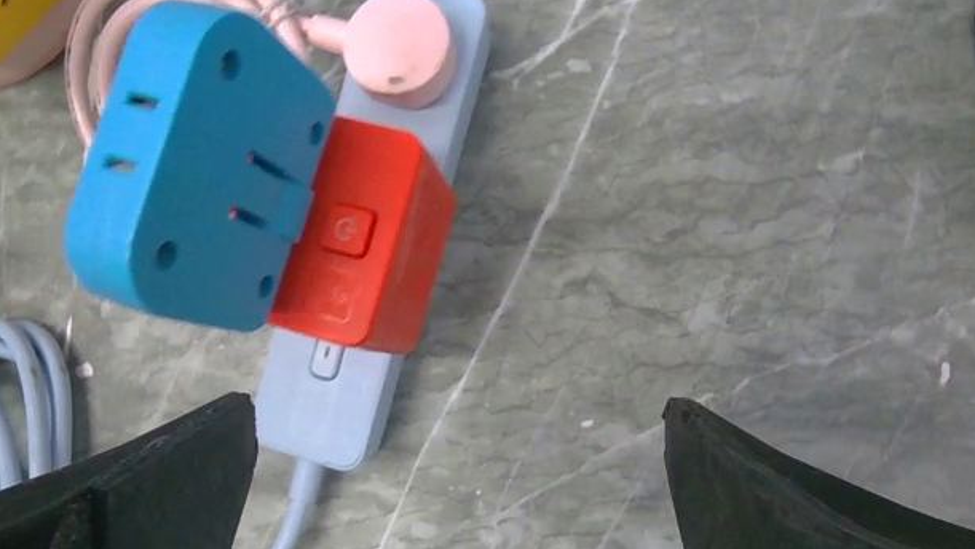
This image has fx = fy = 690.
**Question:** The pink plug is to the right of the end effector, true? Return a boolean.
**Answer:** false

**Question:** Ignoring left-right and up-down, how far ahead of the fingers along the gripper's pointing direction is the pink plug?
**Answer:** Roughly 13.6 centimetres.

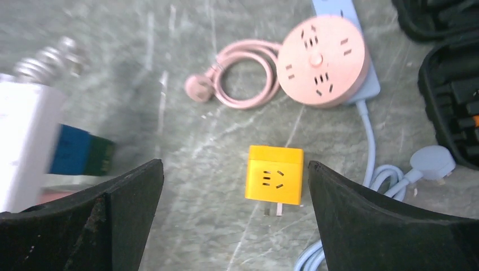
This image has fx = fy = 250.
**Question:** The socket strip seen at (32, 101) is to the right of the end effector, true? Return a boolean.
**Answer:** false

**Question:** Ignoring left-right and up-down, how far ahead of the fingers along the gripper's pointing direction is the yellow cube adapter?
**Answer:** Roughly 6.4 centimetres.

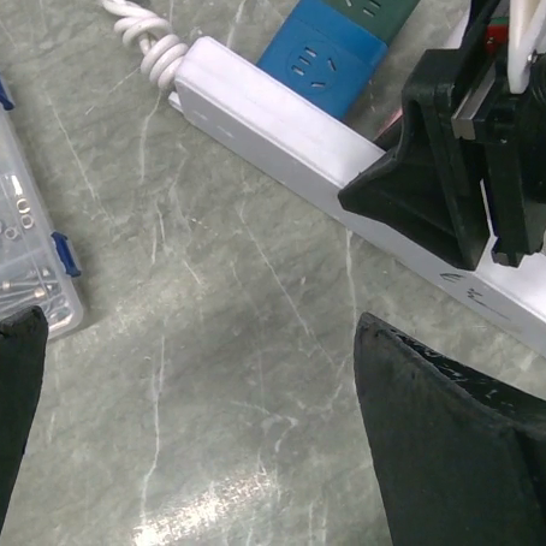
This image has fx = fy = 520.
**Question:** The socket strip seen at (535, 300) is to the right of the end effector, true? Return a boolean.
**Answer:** true

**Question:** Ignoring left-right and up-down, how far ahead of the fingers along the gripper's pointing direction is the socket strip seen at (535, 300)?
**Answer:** Roughly 7.5 centimetres.

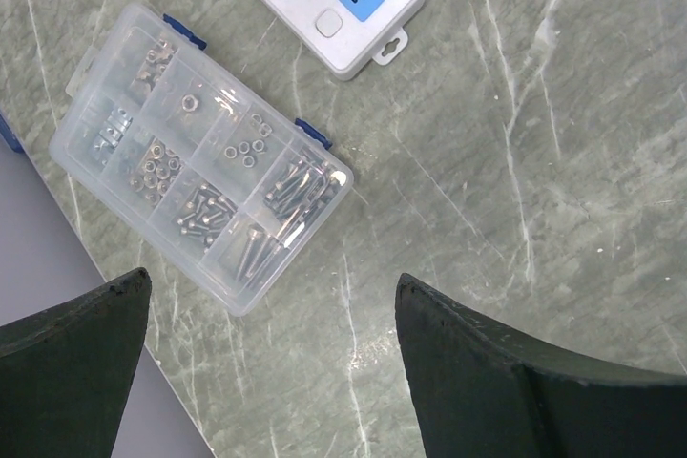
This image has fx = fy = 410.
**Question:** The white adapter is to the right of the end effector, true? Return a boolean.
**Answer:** true

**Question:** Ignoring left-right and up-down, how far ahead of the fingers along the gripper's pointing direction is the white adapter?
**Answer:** Roughly 19.0 centimetres.

